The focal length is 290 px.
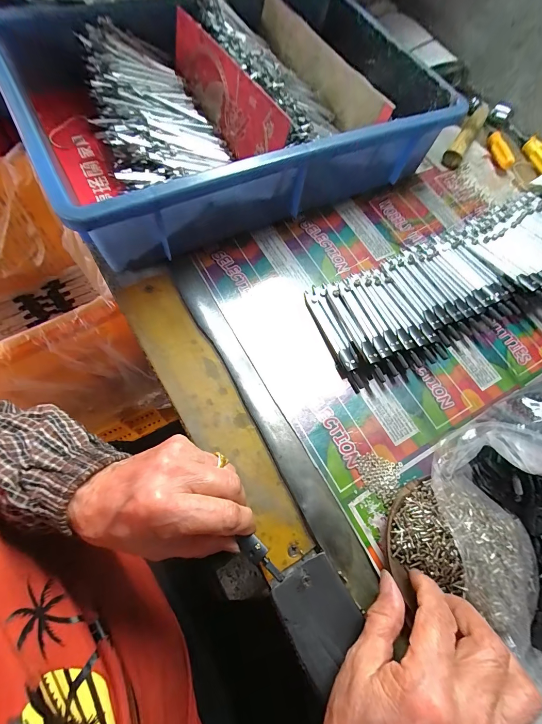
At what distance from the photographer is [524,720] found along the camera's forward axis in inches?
5.06

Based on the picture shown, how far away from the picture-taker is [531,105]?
46.4 cm

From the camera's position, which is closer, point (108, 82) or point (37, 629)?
point (37, 629)

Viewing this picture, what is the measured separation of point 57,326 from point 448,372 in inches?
19.01

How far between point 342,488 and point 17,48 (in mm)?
572

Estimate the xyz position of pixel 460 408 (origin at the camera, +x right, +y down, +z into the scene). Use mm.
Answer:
(181, 49, 280)

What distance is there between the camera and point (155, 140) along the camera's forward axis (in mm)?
326

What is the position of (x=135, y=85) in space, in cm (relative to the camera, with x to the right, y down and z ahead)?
(-15.0, -29.6, 36.4)

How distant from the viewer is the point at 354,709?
0.444ft

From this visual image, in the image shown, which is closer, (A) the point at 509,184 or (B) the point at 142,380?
(A) the point at 509,184

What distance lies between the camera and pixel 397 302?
1.042 ft

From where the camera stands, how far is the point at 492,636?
15.0cm

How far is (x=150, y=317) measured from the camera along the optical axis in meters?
0.288

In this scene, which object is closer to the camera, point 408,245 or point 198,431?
point 198,431

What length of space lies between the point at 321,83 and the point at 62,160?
0.310 metres

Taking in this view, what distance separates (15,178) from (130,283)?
0.440m

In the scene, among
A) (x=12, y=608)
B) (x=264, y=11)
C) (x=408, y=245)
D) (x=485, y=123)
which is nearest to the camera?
(x=12, y=608)

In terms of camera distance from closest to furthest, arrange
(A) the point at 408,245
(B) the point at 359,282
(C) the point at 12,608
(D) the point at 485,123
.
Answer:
(C) the point at 12,608 → (B) the point at 359,282 → (A) the point at 408,245 → (D) the point at 485,123

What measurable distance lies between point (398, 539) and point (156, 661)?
0.743 ft

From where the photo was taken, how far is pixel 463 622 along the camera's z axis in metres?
0.163

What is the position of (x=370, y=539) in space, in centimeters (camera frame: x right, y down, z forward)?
(7.8, 14.3, 21.7)

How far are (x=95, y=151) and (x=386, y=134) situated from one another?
320 millimetres

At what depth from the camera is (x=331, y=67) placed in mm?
364
